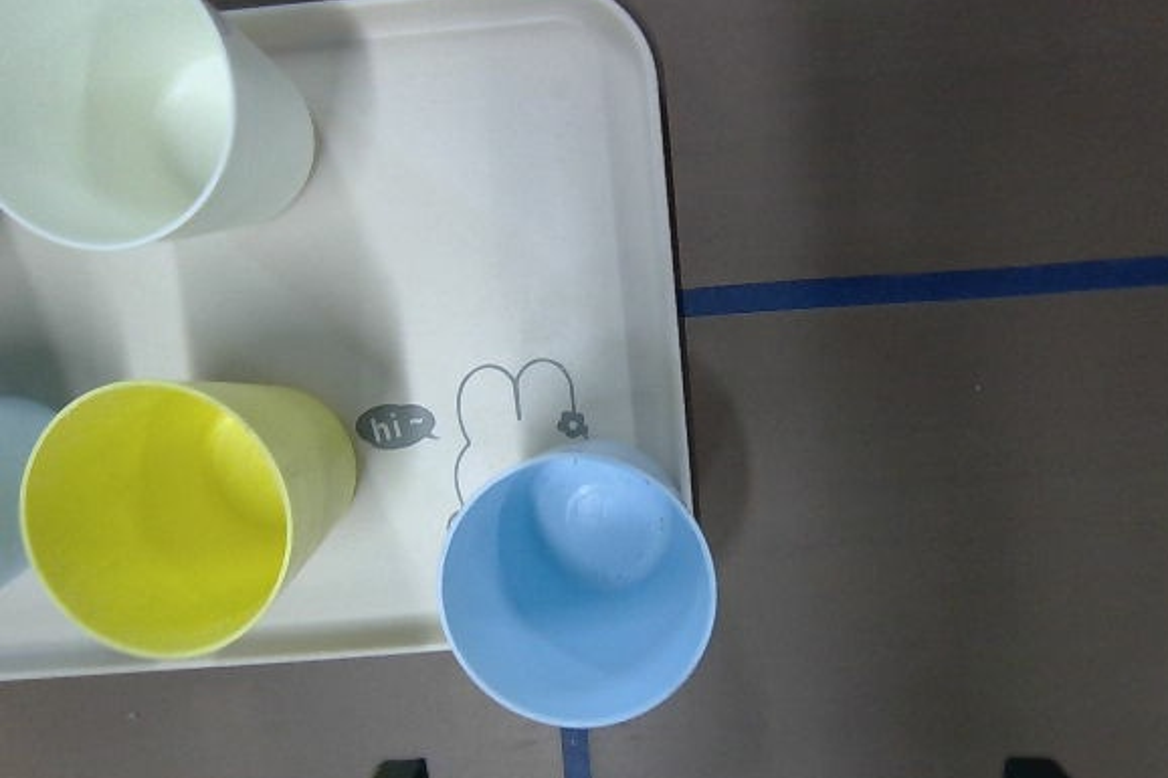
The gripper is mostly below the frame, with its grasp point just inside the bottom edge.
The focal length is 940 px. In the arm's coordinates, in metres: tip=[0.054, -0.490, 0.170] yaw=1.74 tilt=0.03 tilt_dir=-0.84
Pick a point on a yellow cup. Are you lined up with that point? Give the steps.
Yellow cup: pixel (176, 498)
Where the gripper would land: (707, 603)
Offset right in the image ≈ -0.174 m
Offset up in the image ≈ 0.022 m
Image right, in the arm's axes = (cos(yaw), sin(yaw)) = (cos(1.74), sin(1.74)) = (-0.168, 0.986)
Image up, in the arm's axes = (-sin(yaw), cos(yaw)) = (-0.986, -0.168)
Move = offset right · image right + offset up · image up = -0.174 · (-0.168, 0.986) + 0.022 · (-0.986, -0.168) = (0.008, -0.175) m
Goal = tip + move = (0.054, -0.490) + (0.008, -0.175) = (0.062, -0.665) m
Distance to move = √(0.008² + (-0.175)²) = 0.175 m
Lined up (within 0.02 m)? 0.175 ≥ 0.02, so no
